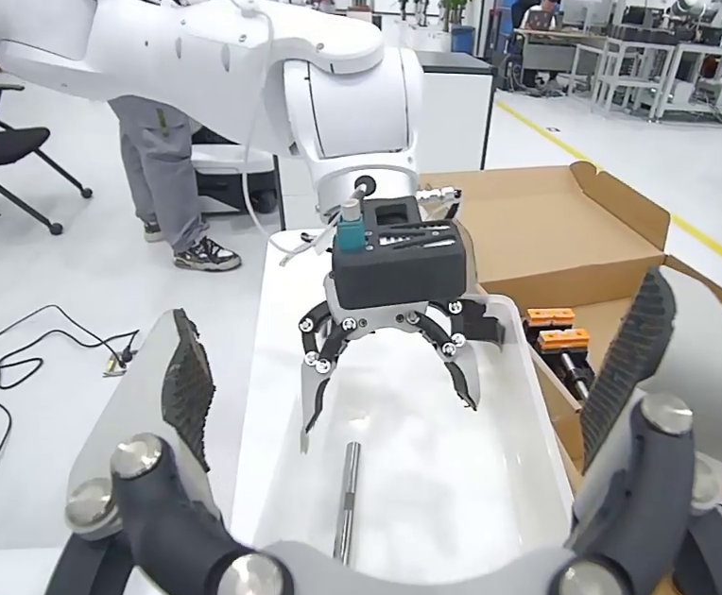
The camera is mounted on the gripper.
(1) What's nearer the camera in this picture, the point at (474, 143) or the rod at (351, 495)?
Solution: The rod at (351, 495) is closer to the camera.
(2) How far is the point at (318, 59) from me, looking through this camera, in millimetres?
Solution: Approximately 315 mm.
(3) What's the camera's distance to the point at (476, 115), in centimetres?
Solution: Approximately 144.6 cm.
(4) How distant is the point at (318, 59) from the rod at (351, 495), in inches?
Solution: My estimate is 13.5 in.
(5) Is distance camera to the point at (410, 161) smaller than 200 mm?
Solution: No
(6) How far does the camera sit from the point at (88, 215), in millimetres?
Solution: About 2481 mm.
